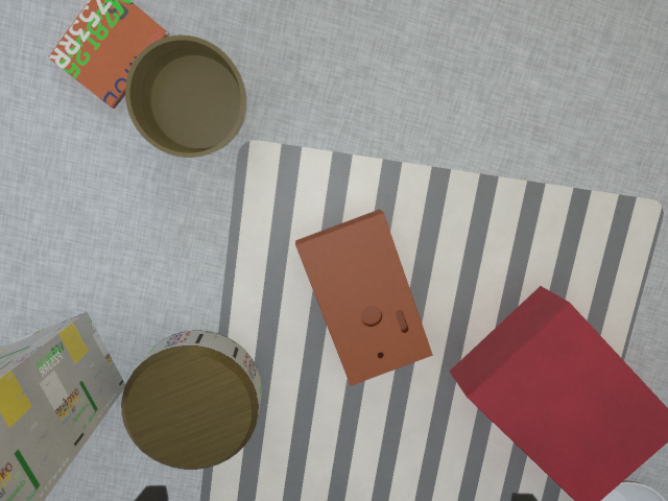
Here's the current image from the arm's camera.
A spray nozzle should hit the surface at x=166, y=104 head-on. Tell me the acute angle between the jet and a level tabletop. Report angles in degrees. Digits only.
90

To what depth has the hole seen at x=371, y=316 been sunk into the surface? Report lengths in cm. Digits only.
0.5

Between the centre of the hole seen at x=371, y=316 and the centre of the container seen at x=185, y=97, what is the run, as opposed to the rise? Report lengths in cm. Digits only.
17.2

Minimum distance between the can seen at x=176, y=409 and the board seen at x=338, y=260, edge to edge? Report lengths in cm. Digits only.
5.5

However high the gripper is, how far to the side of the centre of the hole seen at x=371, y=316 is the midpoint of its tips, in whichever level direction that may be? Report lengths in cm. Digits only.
4.6

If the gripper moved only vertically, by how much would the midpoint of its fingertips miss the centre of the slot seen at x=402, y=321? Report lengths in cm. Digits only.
6.6

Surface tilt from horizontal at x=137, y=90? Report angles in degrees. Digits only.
87

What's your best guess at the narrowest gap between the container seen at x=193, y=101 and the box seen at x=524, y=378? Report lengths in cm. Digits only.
21.4

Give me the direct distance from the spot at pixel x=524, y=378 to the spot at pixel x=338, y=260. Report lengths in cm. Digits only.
14.0

